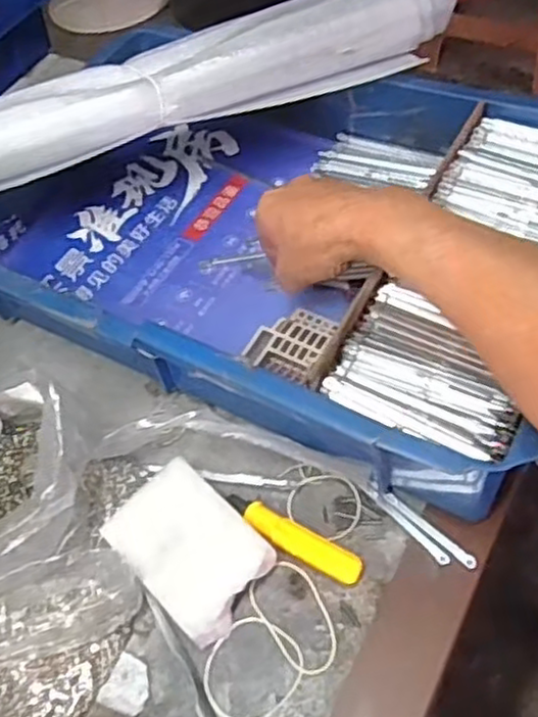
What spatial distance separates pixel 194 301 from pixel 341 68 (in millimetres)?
194

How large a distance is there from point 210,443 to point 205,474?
0.101ft

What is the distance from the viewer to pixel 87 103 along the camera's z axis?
47.0 centimetres

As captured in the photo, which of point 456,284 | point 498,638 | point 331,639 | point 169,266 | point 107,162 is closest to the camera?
point 456,284

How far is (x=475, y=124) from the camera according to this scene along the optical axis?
0.488 meters

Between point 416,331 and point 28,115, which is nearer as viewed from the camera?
point 416,331

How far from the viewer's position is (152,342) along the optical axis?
1.335 ft

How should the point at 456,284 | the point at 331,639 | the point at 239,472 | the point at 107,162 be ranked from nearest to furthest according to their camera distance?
the point at 456,284 < the point at 331,639 < the point at 239,472 < the point at 107,162

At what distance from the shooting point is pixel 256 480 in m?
0.428

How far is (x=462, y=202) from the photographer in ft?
1.485

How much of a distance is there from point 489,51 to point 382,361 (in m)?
1.452

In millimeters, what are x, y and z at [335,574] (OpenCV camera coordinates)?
(34, 113, 392)

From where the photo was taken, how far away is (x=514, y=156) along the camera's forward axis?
471mm

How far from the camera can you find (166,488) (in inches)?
16.12

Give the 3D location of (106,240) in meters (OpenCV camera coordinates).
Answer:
(-0.127, -0.092, 0.559)

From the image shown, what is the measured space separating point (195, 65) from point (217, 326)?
176 millimetres

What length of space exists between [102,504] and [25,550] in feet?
0.164

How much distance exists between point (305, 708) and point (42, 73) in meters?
0.621

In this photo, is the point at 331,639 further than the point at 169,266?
No

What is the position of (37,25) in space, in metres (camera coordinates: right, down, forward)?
(-0.231, -0.333, 0.699)

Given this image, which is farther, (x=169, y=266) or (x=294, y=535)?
(x=169, y=266)

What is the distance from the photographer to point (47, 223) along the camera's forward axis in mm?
575

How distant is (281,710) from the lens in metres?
0.364
